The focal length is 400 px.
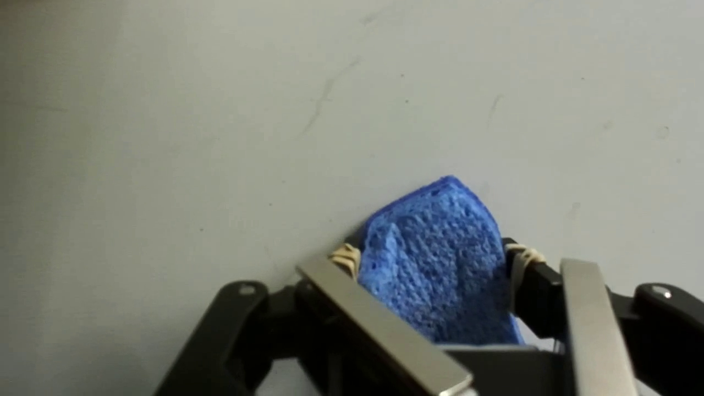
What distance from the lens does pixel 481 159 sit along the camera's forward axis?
0.158 meters

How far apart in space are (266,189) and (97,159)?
0.213 ft

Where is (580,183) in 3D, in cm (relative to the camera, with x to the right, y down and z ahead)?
(9.1, -0.7, 16.2)

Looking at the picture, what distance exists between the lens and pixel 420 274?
0.483 ft

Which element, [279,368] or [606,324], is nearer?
[606,324]

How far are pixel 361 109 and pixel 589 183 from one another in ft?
0.317

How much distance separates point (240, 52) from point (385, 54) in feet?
0.171

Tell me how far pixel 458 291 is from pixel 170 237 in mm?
115

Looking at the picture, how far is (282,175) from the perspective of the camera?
158 mm

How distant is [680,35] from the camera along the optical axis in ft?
0.480

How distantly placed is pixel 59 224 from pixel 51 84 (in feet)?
0.179

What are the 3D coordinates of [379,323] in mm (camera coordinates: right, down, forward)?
(6, 28, 91)

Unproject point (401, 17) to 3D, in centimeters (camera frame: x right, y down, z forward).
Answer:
(1.7, -6.5, 14.3)

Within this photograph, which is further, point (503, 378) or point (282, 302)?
point (282, 302)

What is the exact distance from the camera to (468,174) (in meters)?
0.160

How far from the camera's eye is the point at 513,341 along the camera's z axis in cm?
14.7

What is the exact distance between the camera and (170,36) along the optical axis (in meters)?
0.143

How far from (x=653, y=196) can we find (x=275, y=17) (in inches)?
6.44

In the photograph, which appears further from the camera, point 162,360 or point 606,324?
point 162,360

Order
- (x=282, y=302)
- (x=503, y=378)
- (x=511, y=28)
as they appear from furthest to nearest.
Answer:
(x=511, y=28), (x=282, y=302), (x=503, y=378)

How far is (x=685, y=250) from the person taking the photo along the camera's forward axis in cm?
17.2

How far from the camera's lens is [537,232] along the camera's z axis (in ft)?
0.550

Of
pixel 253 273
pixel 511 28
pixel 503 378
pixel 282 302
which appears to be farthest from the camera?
pixel 253 273
